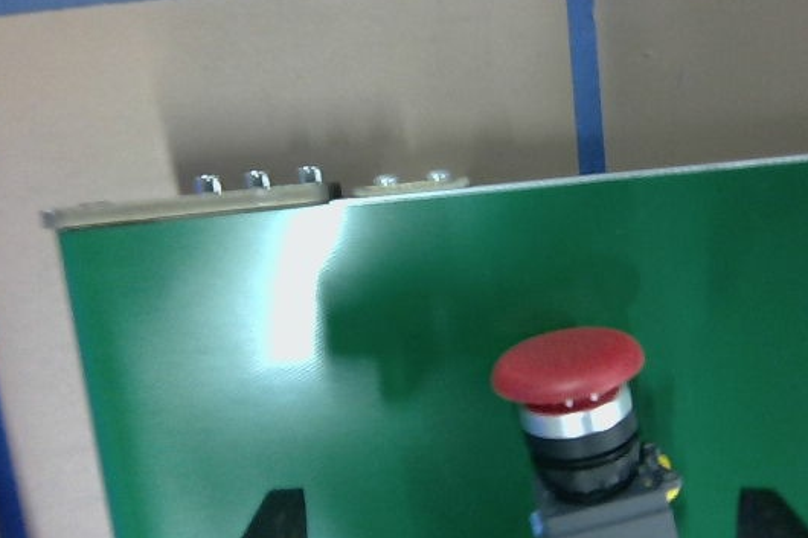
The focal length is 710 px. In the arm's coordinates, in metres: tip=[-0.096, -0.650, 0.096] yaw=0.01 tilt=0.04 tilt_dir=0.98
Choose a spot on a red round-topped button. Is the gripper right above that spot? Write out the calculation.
Red round-topped button: pixel (589, 444)
Where the gripper would land: (515, 439)
Offset right in the picture ≈ 0.019 m
Offset up in the picture ≈ 0.003 m
Picture right, in the arm's axes = (cos(yaw), sin(yaw)) = (cos(0.01), sin(0.01)) = (1.000, 0.010)
Picture up, in the arm's axes = (-sin(yaw), cos(yaw)) = (-0.010, 1.000)
Move = offset right × picture right + offset up × picture up = 0.019 × (1.000, 0.010) + 0.003 × (-0.010, 1.000) = (0.019, 0.003) m
Goal = tip + move = (-0.096, -0.650) + (0.019, 0.003) = (-0.077, -0.647) m
Distance to move = √(0.019² + 0.003²) = 0.019 m
Lined up (within 0.02 m)? 0.019 < 0.02, so yes
